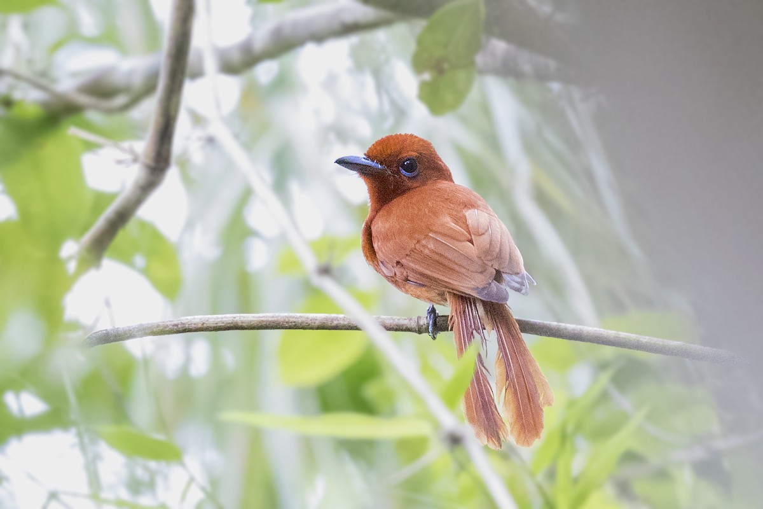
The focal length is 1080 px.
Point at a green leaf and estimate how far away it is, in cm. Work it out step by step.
Position in the image: (336, 424)
Edges: (220, 418), (432, 431)
Size in pixels = √((432 - 220)² + (431 - 418)²) = 212 px
Physical size ≈ 11.4 cm
Depth = focal length × physical size / size in pixels = 1080 × 11.4 / 212 = 58.1 cm
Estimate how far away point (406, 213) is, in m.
0.508
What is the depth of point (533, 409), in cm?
43.5
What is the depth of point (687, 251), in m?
0.442
